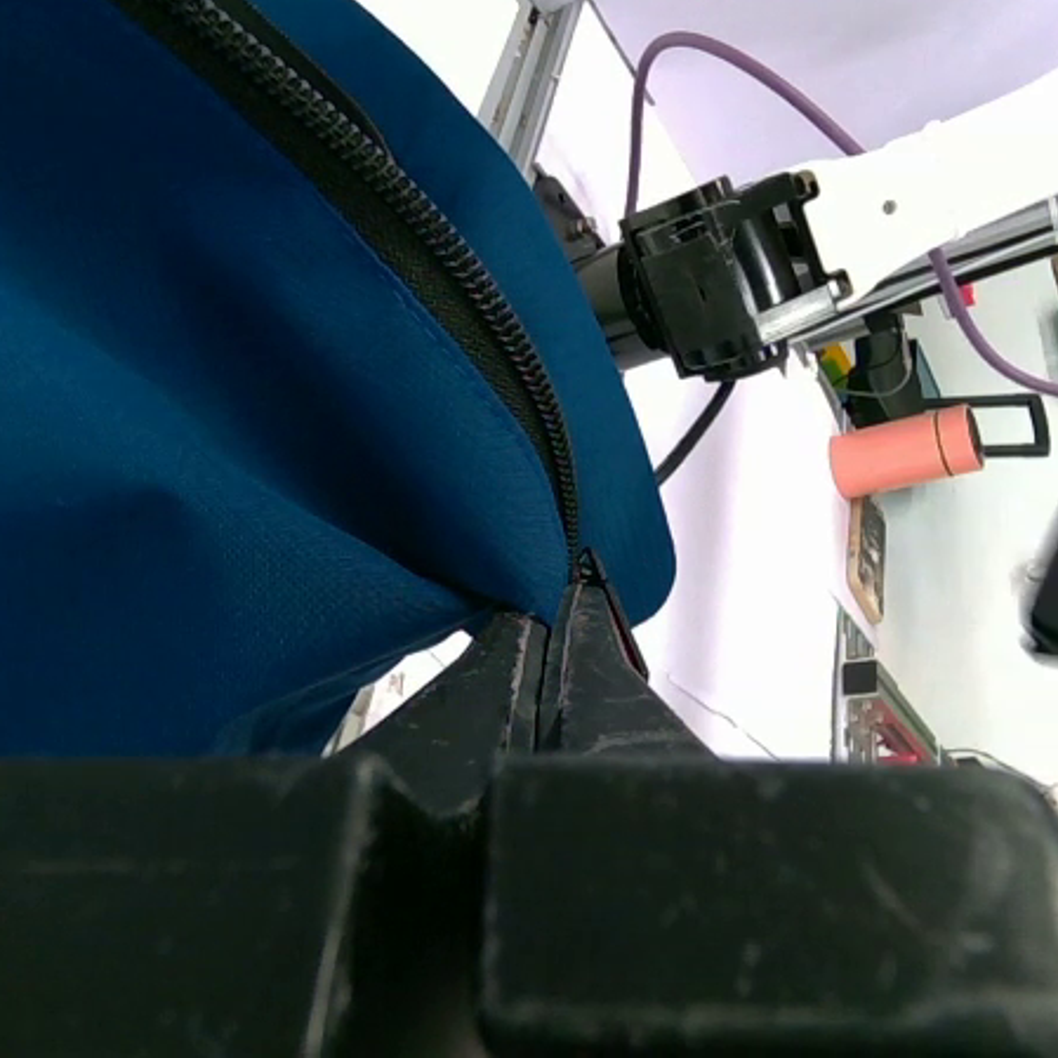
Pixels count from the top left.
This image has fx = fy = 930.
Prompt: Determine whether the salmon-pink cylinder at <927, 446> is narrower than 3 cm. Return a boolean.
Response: False

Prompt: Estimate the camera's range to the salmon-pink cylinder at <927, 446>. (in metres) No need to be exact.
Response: Around 0.86 m

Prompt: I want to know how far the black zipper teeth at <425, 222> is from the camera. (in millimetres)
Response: Around 117 mm

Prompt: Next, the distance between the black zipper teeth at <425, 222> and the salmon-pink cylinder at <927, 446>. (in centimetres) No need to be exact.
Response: Around 82 cm

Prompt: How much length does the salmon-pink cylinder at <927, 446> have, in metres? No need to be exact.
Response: Around 0.13 m

